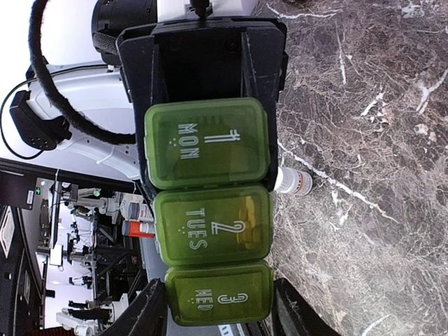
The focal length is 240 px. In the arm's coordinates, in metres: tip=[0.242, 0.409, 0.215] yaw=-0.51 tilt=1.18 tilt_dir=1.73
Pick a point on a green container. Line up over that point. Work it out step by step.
Green container: at (207, 143)
Where the gripper would land: (218, 290)
Offset right in the picture ≈ 0.028 m (measured parallel to the ground, though from here the point appears left of the landing spot)
Offset up in the picture ≈ 0.050 m
Picture right, in the arm's axes = (cos(yaw), sin(yaw)) = (cos(-0.51), sin(-0.51)) = (0.873, -0.488)
Picture up, in the arm's axes = (-sin(yaw), cos(yaw)) = (0.488, 0.873)
Move = offset right × picture right + offset up × picture up = 0.028 × (0.873, -0.488) + 0.050 × (0.488, 0.873) = (0.049, 0.030) m
Target = tip + move = (0.242, 0.409) + (0.049, 0.030) = (0.291, 0.439) m
Length of the move = √(0.049² + 0.030²) = 0.057 m
Already lined up (within 0.02 m)? 0.057 ≥ 0.02, so no
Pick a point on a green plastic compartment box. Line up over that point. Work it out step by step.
Green plastic compartment box: at (211, 227)
Where the gripper would land: (218, 290)
Offset right in the picture ≈ 0.019 m (measured parallel to the ground, though from here the point appears left of the landing spot)
Offset up in the picture ≈ 0.025 m
Picture right, in the arm's axes = (cos(yaw), sin(yaw)) = (cos(-0.51), sin(-0.51)) = (0.873, -0.488)
Picture up, in the arm's axes = (-sin(yaw), cos(yaw)) = (0.488, 0.873)
Move = offset right × picture right + offset up × picture up = 0.019 × (0.873, -0.488) + 0.025 × (0.488, 0.873) = (0.029, 0.013) m
Target = tip + move = (0.242, 0.409) + (0.029, 0.013) = (0.271, 0.422) m
Length of the move = √(0.029² + 0.013²) = 0.032 m
Already lined up (within 0.02 m)? 0.032 ≥ 0.02, so no
